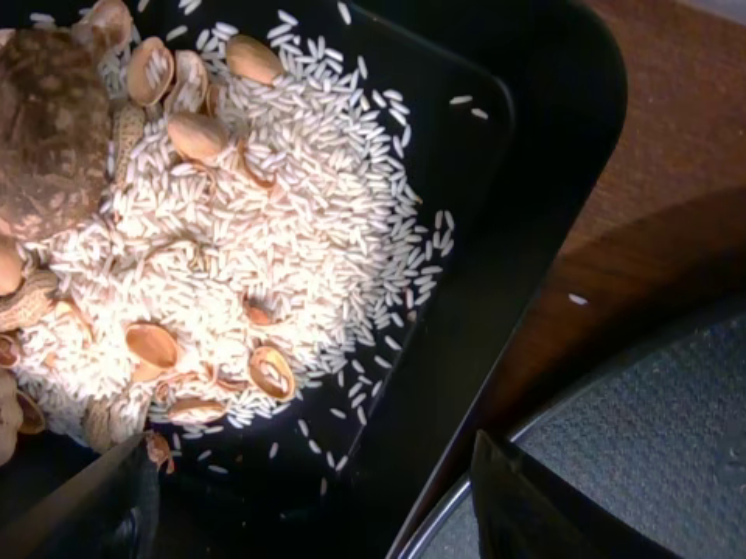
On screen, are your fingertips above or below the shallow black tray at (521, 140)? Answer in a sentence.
In the photo, the fingertips are below the shallow black tray at (521, 140).
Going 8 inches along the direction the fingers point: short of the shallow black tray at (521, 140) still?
no
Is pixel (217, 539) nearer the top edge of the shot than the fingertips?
No.
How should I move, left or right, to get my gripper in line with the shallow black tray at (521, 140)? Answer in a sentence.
For the shallow black tray at (521, 140), it's right.
